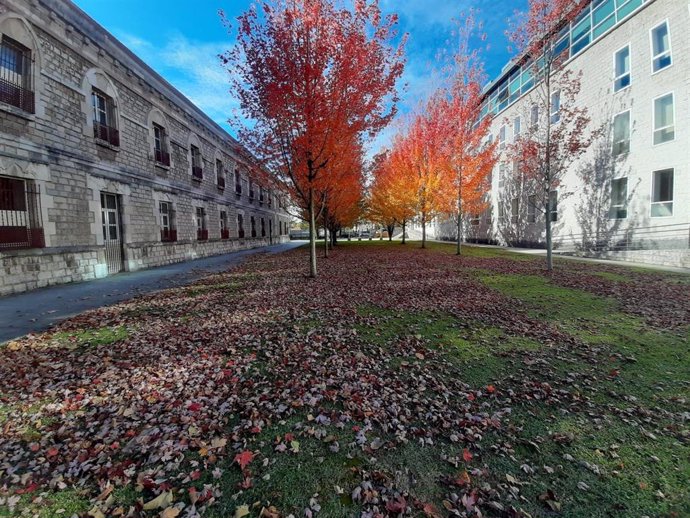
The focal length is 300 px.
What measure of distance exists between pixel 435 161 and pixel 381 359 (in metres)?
16.5

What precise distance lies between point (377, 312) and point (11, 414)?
5393mm

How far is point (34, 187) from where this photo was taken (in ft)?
29.7

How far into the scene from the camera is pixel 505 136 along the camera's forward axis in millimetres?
26000

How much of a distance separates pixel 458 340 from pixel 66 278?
12.3m

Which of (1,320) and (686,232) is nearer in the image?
(1,320)

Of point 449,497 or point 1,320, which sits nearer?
point 449,497

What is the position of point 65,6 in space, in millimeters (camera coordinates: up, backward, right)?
(8533, -10078, -9446)

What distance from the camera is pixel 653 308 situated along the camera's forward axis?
6.32 m

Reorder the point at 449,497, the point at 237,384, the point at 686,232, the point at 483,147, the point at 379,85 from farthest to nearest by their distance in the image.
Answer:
1. the point at 483,147
2. the point at 686,232
3. the point at 379,85
4. the point at 237,384
5. the point at 449,497

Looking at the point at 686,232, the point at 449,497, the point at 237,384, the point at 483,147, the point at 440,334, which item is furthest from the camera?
the point at 483,147

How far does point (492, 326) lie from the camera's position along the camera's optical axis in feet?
18.0

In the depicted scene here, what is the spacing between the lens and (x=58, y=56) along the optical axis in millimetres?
9898

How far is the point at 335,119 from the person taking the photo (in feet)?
29.6

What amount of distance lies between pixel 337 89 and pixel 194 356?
8094mm

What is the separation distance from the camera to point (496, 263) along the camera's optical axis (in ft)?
45.4

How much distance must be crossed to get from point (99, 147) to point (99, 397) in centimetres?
1218

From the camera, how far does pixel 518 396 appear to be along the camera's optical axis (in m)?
3.31

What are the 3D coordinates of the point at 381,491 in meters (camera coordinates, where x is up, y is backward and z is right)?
(-1.71, -2.19, 0.27)

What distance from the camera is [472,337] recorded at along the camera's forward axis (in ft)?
16.4

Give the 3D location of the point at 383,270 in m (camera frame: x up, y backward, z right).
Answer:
(-0.47, -12.19, 1.57)

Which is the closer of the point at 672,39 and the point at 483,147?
the point at 672,39

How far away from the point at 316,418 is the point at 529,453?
6.25ft
